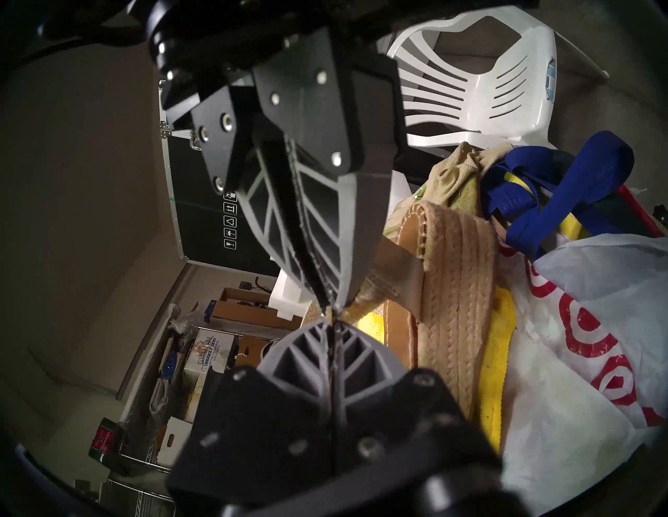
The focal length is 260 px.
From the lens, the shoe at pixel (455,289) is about 141 millimetres away.
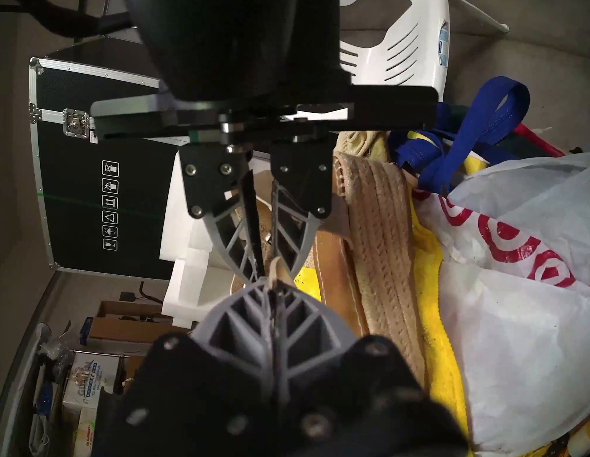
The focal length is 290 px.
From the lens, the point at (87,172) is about 1035 millimetres away.
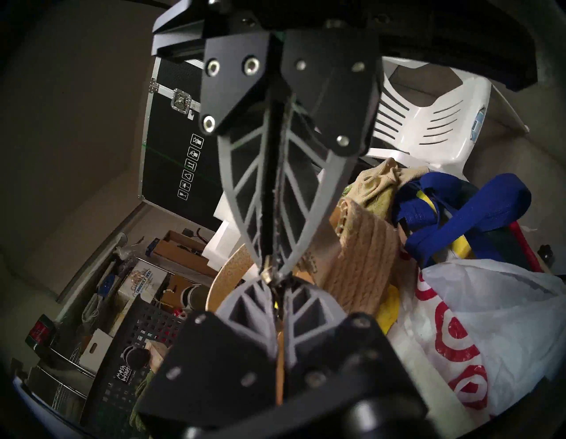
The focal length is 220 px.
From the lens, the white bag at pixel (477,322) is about 102 millimetres away.
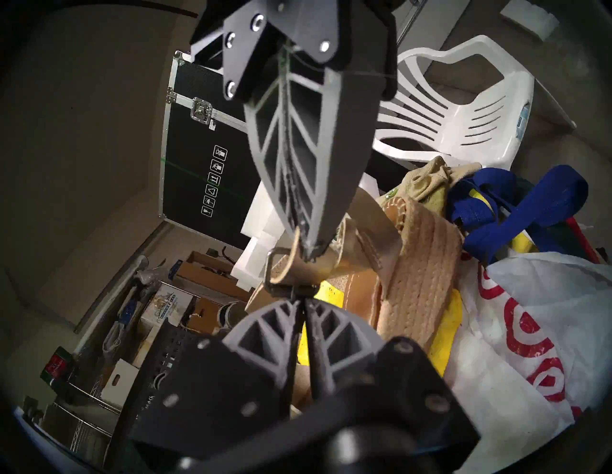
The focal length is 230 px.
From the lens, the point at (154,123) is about 2789 millimetres away.
